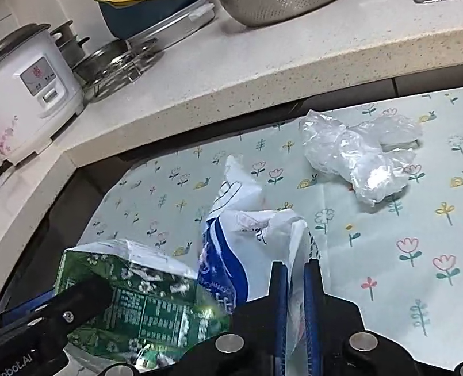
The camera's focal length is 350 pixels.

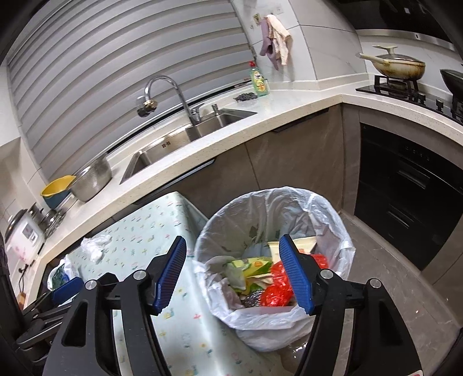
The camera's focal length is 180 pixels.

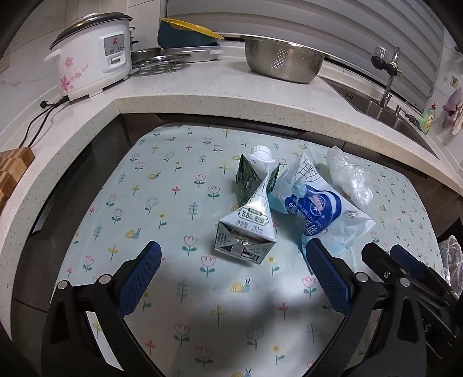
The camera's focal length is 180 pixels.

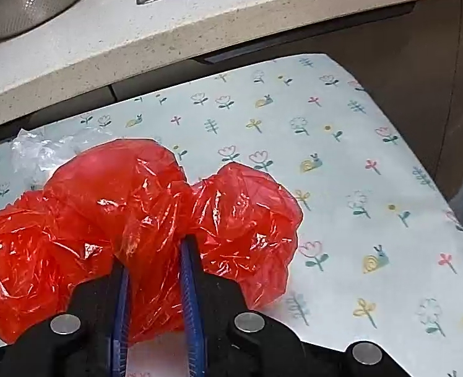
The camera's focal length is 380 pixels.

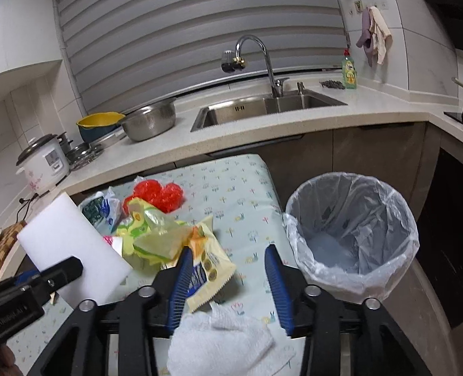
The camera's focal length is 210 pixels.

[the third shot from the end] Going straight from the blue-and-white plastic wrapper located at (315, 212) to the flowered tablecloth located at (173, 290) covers 0.158 metres.
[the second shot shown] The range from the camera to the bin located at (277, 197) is 0.347 metres.
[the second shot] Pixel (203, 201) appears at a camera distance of 0.594 metres.
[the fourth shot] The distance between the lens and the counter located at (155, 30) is 0.378 metres.
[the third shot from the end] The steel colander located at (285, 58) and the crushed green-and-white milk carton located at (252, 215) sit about 0.438 metres from each other.
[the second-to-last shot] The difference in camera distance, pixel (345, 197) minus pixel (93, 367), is 0.203 metres.
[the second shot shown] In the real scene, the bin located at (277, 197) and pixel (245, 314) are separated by 0.227 metres, point to point.
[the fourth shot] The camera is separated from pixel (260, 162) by 0.310 metres.
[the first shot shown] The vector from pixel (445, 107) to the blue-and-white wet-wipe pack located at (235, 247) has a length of 0.282 metres.
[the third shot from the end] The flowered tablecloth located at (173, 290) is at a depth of 0.148 metres.
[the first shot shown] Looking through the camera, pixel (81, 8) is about 0.967 metres away.
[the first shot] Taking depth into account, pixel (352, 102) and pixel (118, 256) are 0.308 metres apart.
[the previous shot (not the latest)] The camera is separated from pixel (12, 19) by 0.485 metres.
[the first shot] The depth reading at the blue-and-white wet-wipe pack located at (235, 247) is 0.141 metres.
